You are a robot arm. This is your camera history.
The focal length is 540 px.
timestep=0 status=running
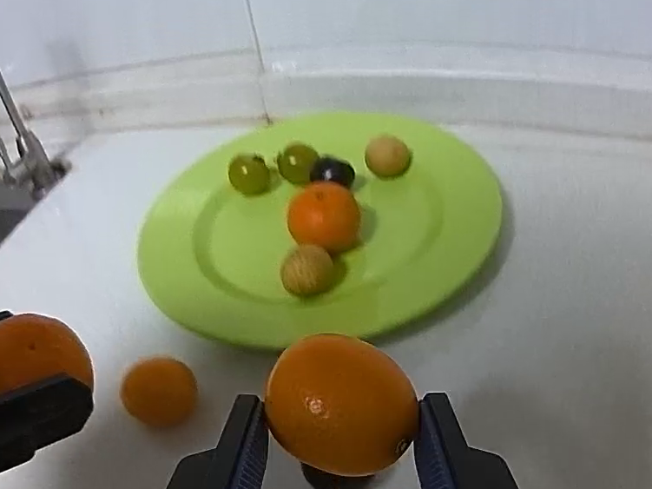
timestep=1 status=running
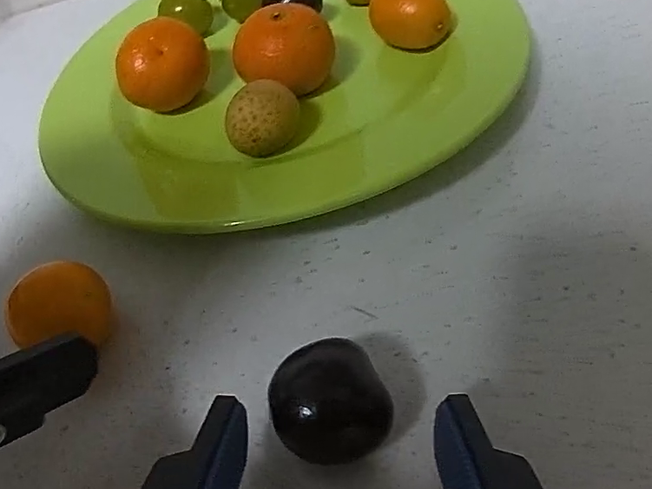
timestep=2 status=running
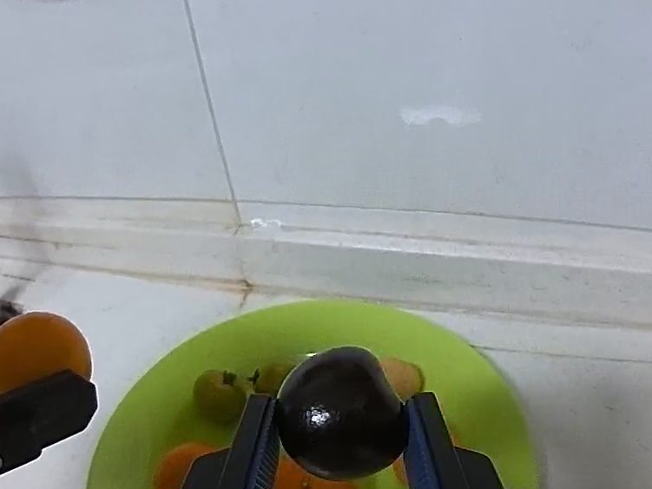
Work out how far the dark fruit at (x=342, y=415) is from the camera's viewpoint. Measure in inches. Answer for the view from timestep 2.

Approximately 4 inches.

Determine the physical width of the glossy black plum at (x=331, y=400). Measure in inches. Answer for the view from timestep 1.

Approximately 1 inch.

